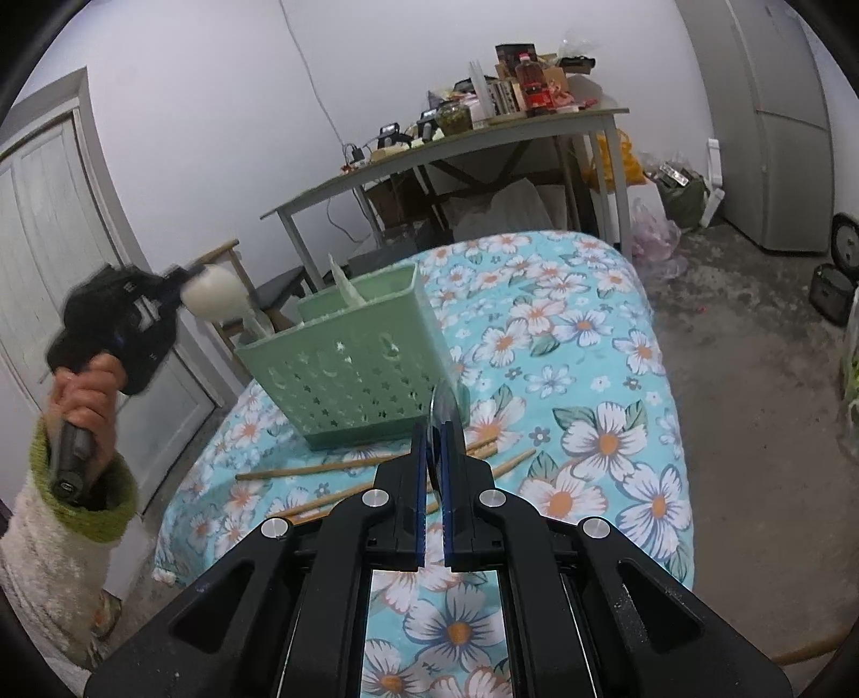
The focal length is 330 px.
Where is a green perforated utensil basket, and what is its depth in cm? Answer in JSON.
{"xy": [353, 376], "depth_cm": 27.2}
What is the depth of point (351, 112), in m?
1.836
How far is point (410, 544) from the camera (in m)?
0.066
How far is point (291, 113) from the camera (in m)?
1.598
